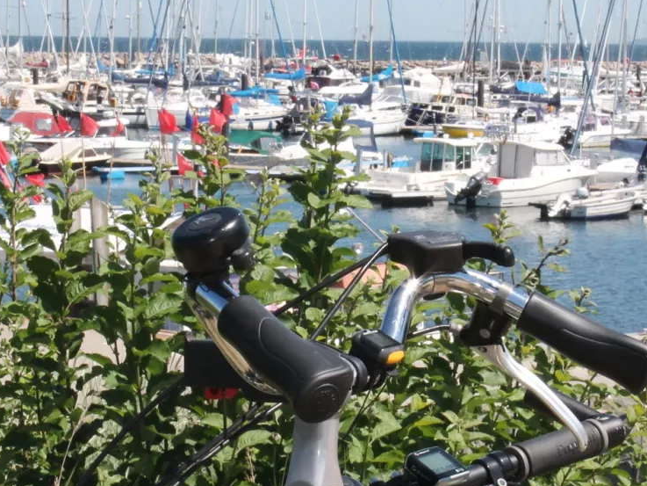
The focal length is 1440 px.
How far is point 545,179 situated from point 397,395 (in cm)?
4369

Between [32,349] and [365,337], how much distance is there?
3.27 meters

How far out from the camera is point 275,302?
4.83 m

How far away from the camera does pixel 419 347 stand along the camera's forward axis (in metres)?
4.74

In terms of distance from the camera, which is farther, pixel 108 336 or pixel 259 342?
pixel 108 336

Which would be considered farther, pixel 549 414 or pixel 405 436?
pixel 405 436

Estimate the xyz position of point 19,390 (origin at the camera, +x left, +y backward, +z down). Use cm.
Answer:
(108, -506, 52)

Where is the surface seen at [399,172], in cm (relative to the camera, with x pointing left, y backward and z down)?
(-256, -4889, -236)

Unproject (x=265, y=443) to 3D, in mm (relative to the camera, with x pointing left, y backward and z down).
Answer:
(188, -4658, 650)

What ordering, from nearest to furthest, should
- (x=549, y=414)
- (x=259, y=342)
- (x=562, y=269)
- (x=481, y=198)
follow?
(x=259, y=342), (x=549, y=414), (x=562, y=269), (x=481, y=198)

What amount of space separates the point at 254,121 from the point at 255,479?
2672 inches

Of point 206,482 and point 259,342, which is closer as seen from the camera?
point 259,342

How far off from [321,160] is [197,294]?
10.1 ft

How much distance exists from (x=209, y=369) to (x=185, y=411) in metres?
3.14

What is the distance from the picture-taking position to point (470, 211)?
47313 mm

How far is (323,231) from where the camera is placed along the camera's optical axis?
4967 mm

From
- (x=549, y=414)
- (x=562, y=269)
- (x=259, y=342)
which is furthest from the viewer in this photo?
(x=562, y=269)

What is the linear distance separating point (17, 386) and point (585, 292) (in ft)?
6.62

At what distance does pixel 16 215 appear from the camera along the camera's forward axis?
5313 millimetres

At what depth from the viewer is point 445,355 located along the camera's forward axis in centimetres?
488

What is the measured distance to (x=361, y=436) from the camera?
4.62 metres

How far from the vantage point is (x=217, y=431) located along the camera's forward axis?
463 centimetres

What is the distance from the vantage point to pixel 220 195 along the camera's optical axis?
5222 mm
